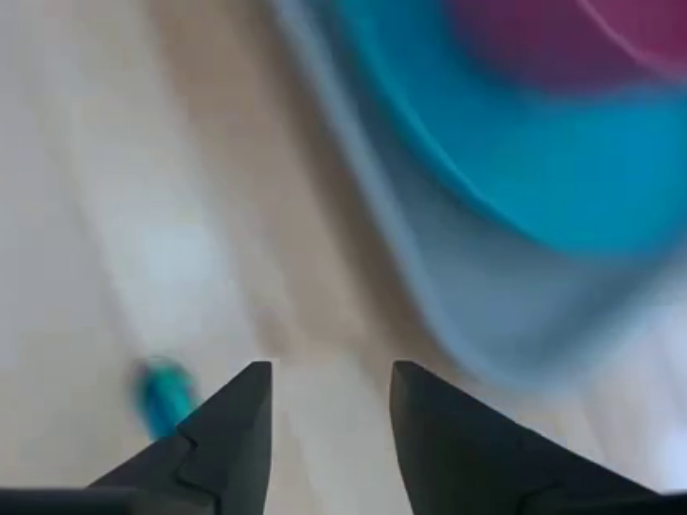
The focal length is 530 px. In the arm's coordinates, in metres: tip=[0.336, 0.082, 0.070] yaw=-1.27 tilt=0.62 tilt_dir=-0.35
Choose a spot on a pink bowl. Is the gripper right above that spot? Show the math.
Pink bowl: at (571, 41)
Going straight down, the gripper lands at: (209, 370)
Offset right in the picture ≈ 0.117 m
Offset up in the picture ≈ 0.120 m
Picture right, in the arm's axes = (cos(yaw), sin(yaw)) = (cos(-1.27), sin(-1.27)) = (0.296, -0.955)
Picture up, in the arm's axes = (-sin(yaw), cos(yaw)) = (0.955, 0.296)
Move = offset right × picture right + offset up × picture up = 0.117 × (0.296, -0.955) + 0.120 × (0.955, 0.296) = (0.149, -0.076) m
Goal = tip + move = (0.336, 0.082) + (0.149, -0.076) = (0.485, 0.006) m
Distance to move = √(0.149² + (-0.076)²) = 0.167 m
Lined up (within 0.02 m)? 0.167 ≥ 0.02, so no
